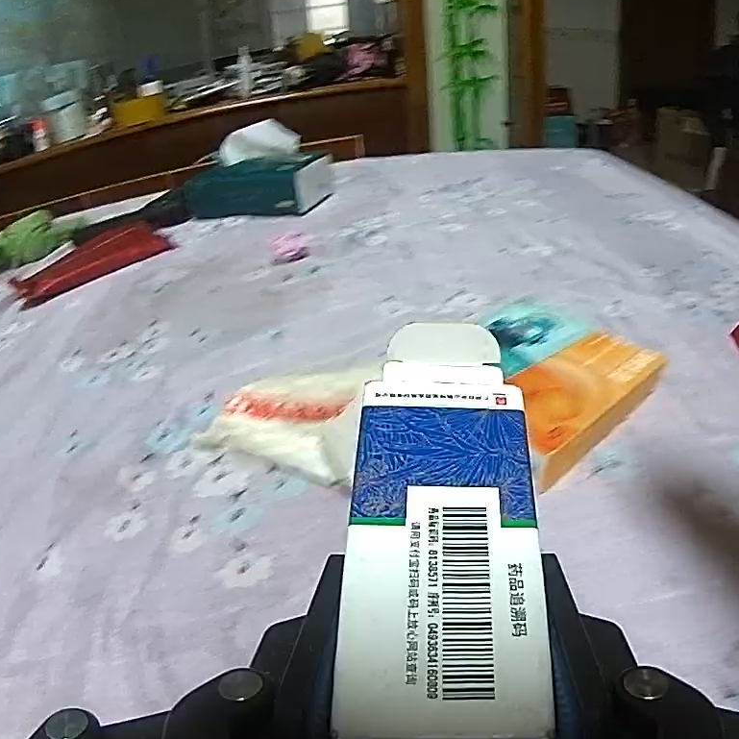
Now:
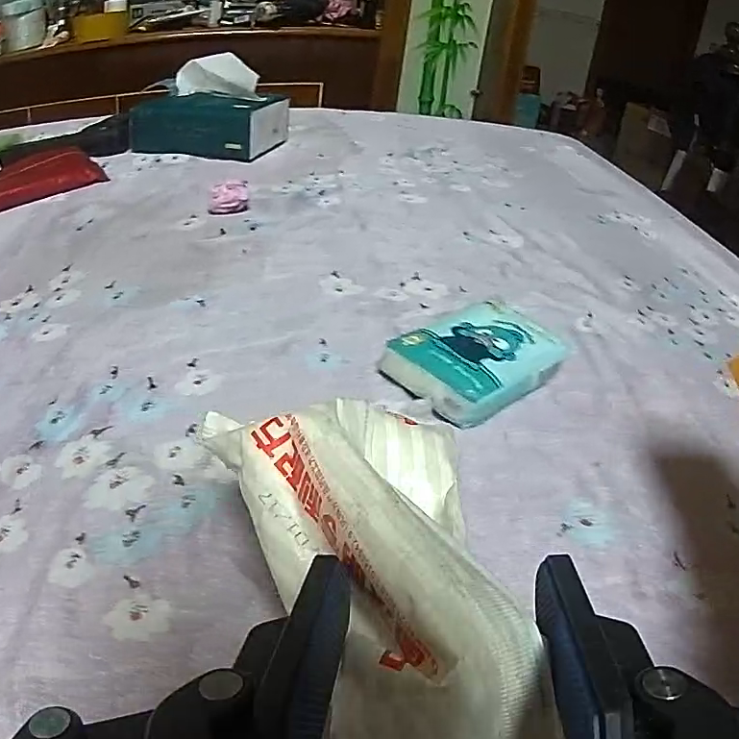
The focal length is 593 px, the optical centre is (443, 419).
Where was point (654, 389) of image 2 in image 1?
[676, 355]
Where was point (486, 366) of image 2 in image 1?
[521, 350]
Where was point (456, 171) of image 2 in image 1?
[491, 197]
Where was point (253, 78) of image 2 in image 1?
[294, 139]
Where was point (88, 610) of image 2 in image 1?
[201, 570]
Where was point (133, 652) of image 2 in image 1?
[240, 596]
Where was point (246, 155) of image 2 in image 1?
[298, 209]
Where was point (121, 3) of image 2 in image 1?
[155, 86]
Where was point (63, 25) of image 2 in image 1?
[105, 113]
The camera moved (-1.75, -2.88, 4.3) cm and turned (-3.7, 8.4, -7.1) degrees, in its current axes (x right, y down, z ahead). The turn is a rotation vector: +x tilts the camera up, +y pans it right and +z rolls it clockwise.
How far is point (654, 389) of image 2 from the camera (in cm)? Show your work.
Match in image 1: (676, 355)
Lens distortion: too large to triangulate
Depth ≈ 29.5 cm
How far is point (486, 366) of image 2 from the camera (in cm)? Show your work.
Match in image 1: (521, 350)
Lens distortion: small
Without the rotation = (521, 350) rotated by (3.7, -8.4, 7.1) degrees = (444, 317)
Disparity in y = 317 - 366 = -49 px
Pixels from centre = 317 - 419 = -102 px
Depth = (focal length · move down - pixels from centre · move ahead) / disparity = (593 · (-2.88) - (-102) · 4.3) / (-49) = (-1707.84 - (-438.6)) / (-49) = -1269.24 / (-49) = 25.9 cm
